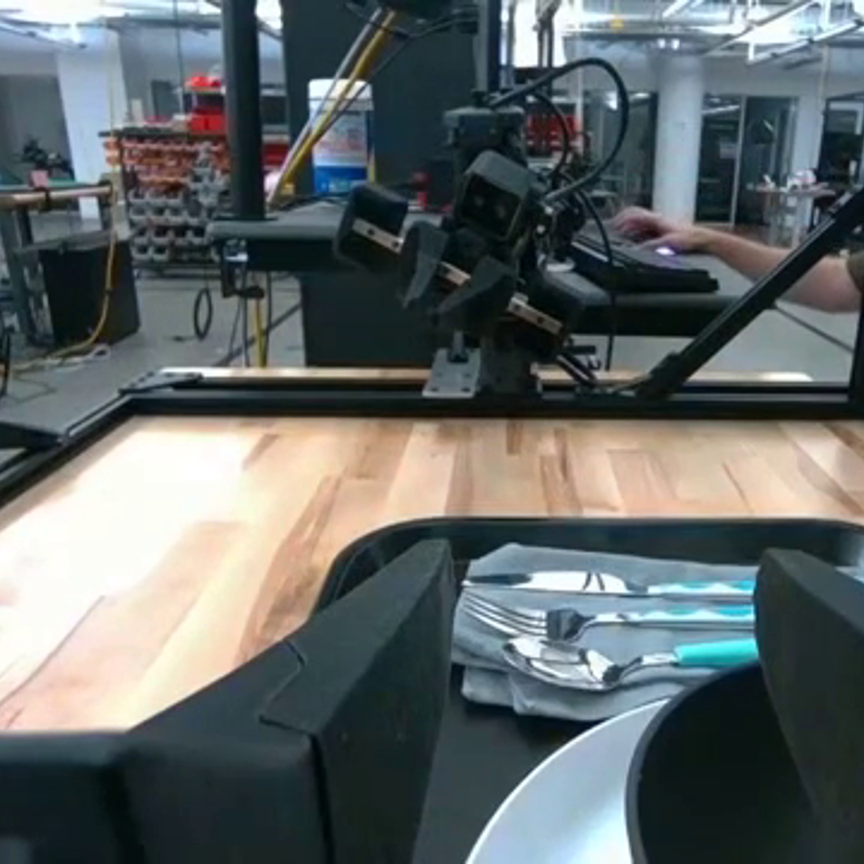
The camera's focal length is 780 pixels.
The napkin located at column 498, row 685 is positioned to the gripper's left.
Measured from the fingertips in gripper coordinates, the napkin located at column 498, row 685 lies 2.9 cm left, 19.2 cm down and 22.6 cm forward.
